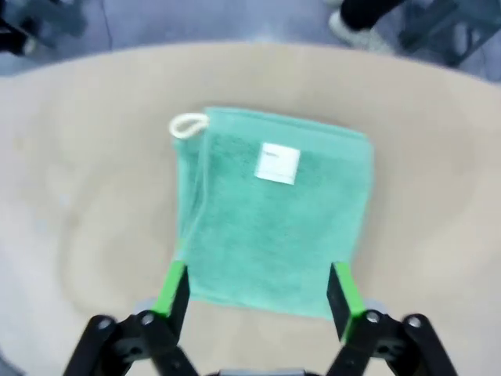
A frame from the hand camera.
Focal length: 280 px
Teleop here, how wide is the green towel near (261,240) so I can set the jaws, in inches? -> The green towel near (261,240) is approximately 6.9in in width.
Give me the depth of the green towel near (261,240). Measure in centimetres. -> The green towel near (261,240) sits 25.3cm from the camera.
